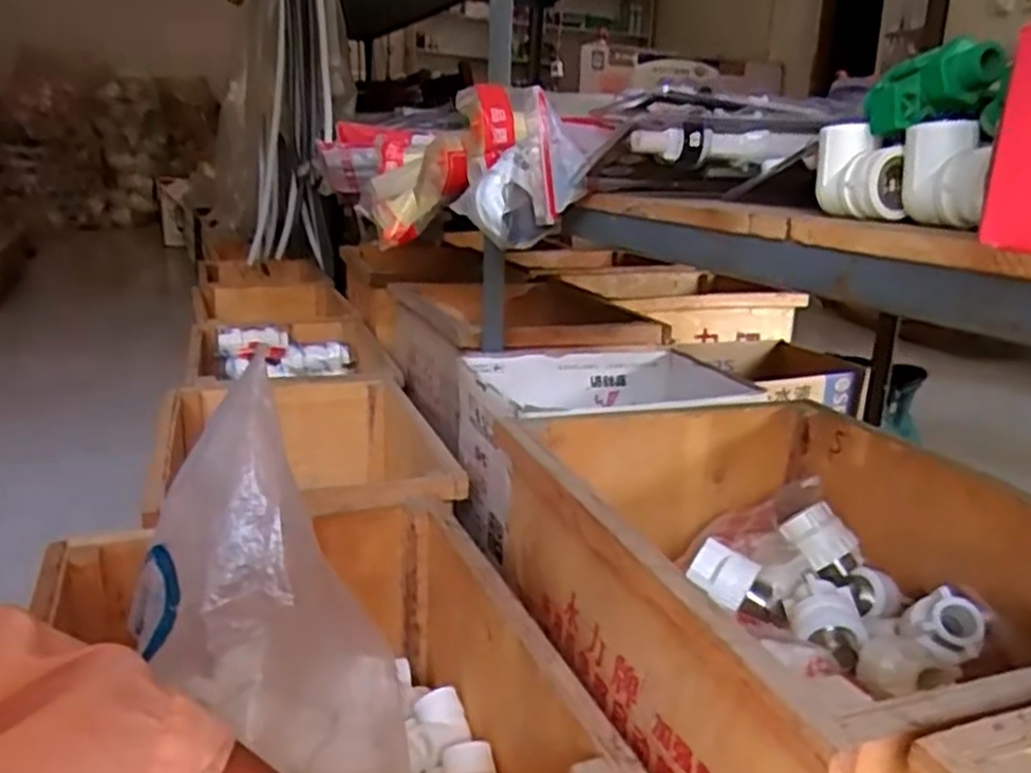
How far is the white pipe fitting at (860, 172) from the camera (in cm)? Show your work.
Opposite edges: (860, 122), (860, 219)
Physical size ≈ 5.6 cm
Apparent size = 219 - 122 = 97 px
Focal length ≈ 790 px
Distance from the camera = focal length * physical size / apparent size = 790 * 5.6 / 97 = 45.6 cm
